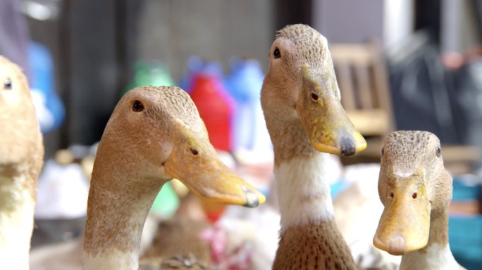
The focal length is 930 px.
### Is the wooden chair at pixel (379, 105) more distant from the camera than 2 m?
yes

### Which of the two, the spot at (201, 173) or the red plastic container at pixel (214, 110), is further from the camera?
red plastic container at pixel (214, 110)

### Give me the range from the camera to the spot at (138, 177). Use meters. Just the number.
0.94

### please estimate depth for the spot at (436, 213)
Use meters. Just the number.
0.98

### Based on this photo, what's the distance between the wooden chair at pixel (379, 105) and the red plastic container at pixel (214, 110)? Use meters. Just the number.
0.75

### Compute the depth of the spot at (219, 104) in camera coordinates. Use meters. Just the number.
2.71

